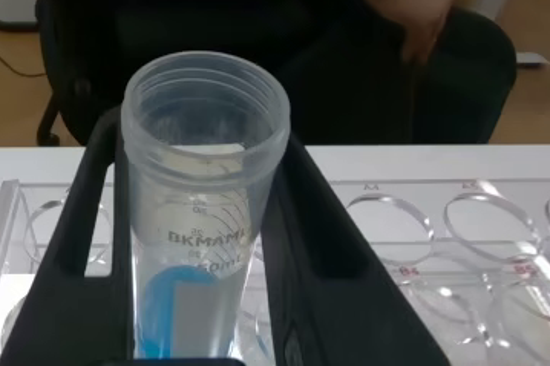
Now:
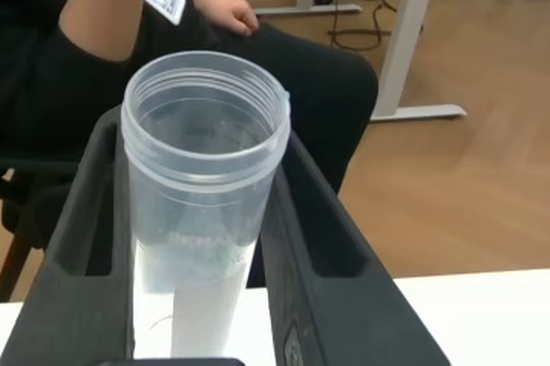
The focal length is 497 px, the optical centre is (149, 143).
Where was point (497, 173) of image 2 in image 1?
out of view
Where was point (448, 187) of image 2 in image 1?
[534, 135]
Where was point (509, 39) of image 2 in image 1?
out of view
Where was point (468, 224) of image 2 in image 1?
out of view
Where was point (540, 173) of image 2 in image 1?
out of view
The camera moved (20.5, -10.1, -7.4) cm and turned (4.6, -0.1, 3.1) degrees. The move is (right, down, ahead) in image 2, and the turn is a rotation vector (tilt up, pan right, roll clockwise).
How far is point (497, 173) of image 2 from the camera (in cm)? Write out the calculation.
Same point in image 1: out of view, so can't triangulate
Estimated depth ≈ 150.1 cm
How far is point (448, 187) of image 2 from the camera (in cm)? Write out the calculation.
Same point in image 1: (534, 135)
Lens distortion: small
With the camera's turn undone = (534, 135) rotated by (-4.6, 0.1, -3.1) degrees = (536, 154)
Shift in x = 536 − 448 = 88 px
Pixels from centre = 536 − 149 = 387 px
Depth = (focal length × move right − pixels from centre × move ahead) / shift = (497 × 20.5 − 387 × (-7.4)) / 88 = (10188.5 − (-2863.8)) / 88 = 13052.3 / 88 = 148.3 cm
